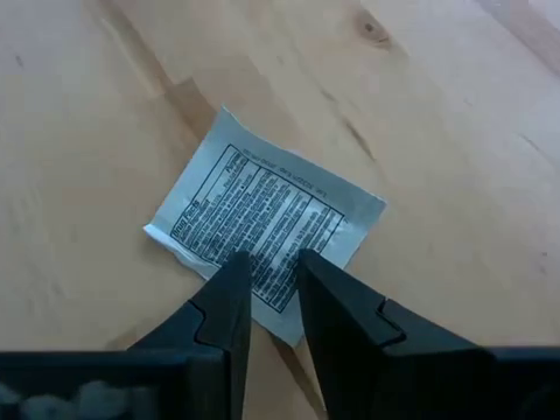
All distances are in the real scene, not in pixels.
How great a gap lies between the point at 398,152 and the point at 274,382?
6.9 centimetres

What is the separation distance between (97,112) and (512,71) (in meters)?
0.122

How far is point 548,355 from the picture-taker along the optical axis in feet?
0.126

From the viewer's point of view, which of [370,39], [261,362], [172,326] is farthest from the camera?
[370,39]

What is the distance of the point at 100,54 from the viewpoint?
11.7cm

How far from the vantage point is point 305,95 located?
0.369 ft

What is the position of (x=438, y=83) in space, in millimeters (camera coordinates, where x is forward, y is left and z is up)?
(113, -45, 36)

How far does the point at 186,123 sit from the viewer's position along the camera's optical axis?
111mm

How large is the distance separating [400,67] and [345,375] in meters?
0.086

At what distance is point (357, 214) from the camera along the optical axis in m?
0.105

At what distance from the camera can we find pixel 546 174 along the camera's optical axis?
0.348ft

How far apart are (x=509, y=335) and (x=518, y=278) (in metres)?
0.014

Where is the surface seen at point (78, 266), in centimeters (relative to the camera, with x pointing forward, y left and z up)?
(10.2, 5.6, -1.6)

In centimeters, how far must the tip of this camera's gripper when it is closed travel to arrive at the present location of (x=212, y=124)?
4.8

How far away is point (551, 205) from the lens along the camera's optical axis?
10.4 cm

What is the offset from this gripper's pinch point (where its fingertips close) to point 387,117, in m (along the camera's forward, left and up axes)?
(0.001, -0.029, 0.044)

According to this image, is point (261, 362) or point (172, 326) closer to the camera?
point (172, 326)

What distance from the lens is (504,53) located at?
0.376 ft

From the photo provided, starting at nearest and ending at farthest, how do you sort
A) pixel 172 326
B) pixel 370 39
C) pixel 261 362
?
pixel 172 326 → pixel 261 362 → pixel 370 39

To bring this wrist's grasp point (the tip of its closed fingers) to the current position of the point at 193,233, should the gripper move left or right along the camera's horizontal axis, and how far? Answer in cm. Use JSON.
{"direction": "left", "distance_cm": 2.5}

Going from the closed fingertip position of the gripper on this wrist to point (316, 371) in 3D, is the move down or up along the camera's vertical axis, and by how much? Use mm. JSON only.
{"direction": "down", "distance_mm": 21}

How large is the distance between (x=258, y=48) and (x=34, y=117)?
0.073 metres

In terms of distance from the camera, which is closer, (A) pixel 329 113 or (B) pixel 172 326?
(B) pixel 172 326

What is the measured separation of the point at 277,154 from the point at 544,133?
72 mm

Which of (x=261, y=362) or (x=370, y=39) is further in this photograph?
(x=370, y=39)

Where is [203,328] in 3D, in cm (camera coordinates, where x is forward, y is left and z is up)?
(6.4, 1.3, -2.0)

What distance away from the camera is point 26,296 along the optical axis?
0.100m
